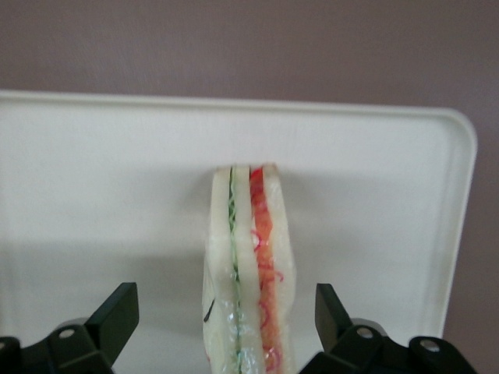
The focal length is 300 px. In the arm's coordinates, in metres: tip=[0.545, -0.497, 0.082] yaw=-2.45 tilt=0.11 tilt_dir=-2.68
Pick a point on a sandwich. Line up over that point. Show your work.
Sandwich: at (248, 265)
Going straight down, the gripper lands at: (229, 287)
Offset right in the picture ~ 0.010 m
Offset up in the picture ~ 0.011 m
Picture right, in the arm's axes = (cos(yaw), sin(yaw)) = (cos(-2.45), sin(-2.45)) = (-0.770, -0.638)
Picture up, in the arm's axes = (-sin(yaw), cos(yaw)) = (0.638, -0.770)
Move = offset right * picture right + offset up * picture up = 0.010 * (-0.770, -0.638) + 0.011 * (0.638, -0.770) = (-0.001, -0.015) m
Goal = tip + move = (0.545, -0.497) + (-0.001, -0.015) = (0.544, -0.512) m
Distance to move = sqrt((-0.001)**2 + (-0.015)**2) = 0.015 m
Lined up to begin with (within 0.02 m)? 0.015 < 0.02, so yes
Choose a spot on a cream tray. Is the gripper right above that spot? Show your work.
Cream tray: at (117, 195)
Going straight down, the gripper lands at: (229, 287)
Offset right in the picture ~ -0.079 m
Offset up in the picture ~ 0.038 m
Picture right, in the arm's axes = (cos(yaw), sin(yaw)) = (cos(-2.45), sin(-2.45)) = (-0.770, -0.638)
Picture up, in the arm's axes = (-sin(yaw), cos(yaw)) = (0.638, -0.770)
Move = offset right * picture right + offset up * picture up = -0.079 * (-0.770, -0.638) + 0.038 * (0.638, -0.770) = (0.085, 0.021) m
Goal = tip + move = (0.545, -0.497) + (0.085, 0.021) = (0.630, -0.476) m
Distance to move = sqrt(0.085**2 + 0.021**2) = 0.088 m
Lined up (within 0.02 m)? 0.088 >= 0.02, so no
